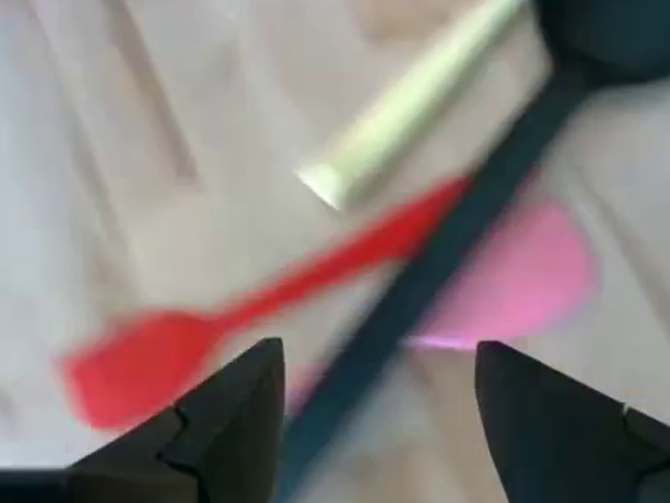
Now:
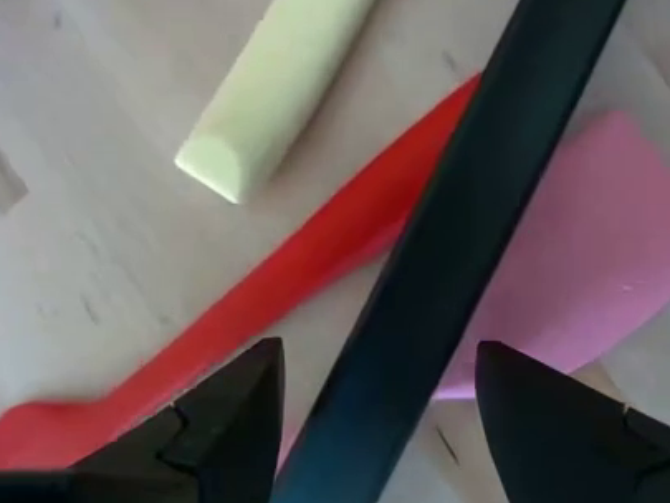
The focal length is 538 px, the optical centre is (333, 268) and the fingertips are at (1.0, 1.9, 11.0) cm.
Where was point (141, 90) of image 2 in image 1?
[286, 132]
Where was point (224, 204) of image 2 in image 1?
[323, 208]
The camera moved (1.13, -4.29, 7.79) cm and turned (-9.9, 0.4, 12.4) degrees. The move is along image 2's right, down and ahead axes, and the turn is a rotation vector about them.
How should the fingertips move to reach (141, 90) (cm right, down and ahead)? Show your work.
Same point in image 1: (286, 132)
Lens distortion: small
Without the rotation = (286, 132) rotated by (9.9, -0.4, -12.4) degrees = (239, 43)
Parallax in x = 239 - 141 = 98 px
Pixels from centre = 239 - 333 = -94 px
Depth = (focal length * move right - pixels from centre * move ahead) / parallax = (538 * 1.13 - (-94) * 7.79) / 98 = (607.94 - (-732.26)) / 98 = 1340.2 / 98 = 13.7 cm
Right of the camera = (x - centre x) * depth / focal length = (141 - 333) * 13.7 / 538 = -4.9 cm
Down from the camera = (y - centre y) * depth / focal length = (90 - 268) * 13.7 / 538 = -4.5 cm
From the fingertips = (right, down, depth) - fingertips = (-4.9, -4.5, 13.7) - (1.0, 1.9, 11.0) = (-5.9, -6.4, 2.7) cm
Between the fingers? no
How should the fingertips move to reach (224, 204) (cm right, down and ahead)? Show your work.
Same point in image 1: (323, 208)
Lens distortion: small
Without the rotation = (323, 208) rotated by (9.9, -0.4, -12.4) degrees = (295, 116)
Parallax in y = 116 - 204 = -88 px
Pixels from centre = 116 - 268 = -152 px
Depth = (focal length * move down - pixels from centre * move ahead) / parallax = (538 * (-4.29) - (-152) * 7.79) / (-88) = (-2308.02 - (-1184.08)) / (-88) = -1123.94 / (-88) = 12.8 cm
Right of the camera = (x - centre x) * depth / focal length = (224 - 333) * 12.8 / 538 = -2.6 cm
Down from the camera = (y - centre y) * depth / focal length = (204 - 268) * 12.8 / 538 = -1.5 cm
From the fingertips = (right, down, depth) - fingertips = (-2.6, -1.5, 12.8) - (1.0, 1.9, 11.0) = (-3.6, -3.4, 1.8) cm
Between the fingers? no
